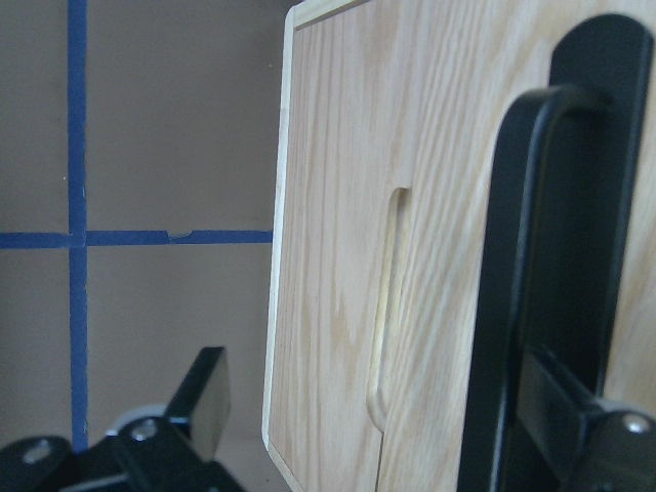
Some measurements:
Query: Tell me if the bar seen at column 523, row 257 is beyond 200 millimetres from the camera. True or false?
Result: False
Query: What depth does the camera see the point at column 380, row 370 at? In mm, please. Leave out the unit.
Result: 239
Query: Would you say the point at column 505, row 267 sits under 80 millimetres away from the camera? True or false?
Result: False
Query: If I'm looking through this camera, how far away is the point at column 75, row 340? In mm, please. Leave out the unit.
Result: 315
Query: How much farther than the point at column 587, row 55 is the point at column 108, row 340 from the camera? In mm, please. Leave out the unit.
Result: 183
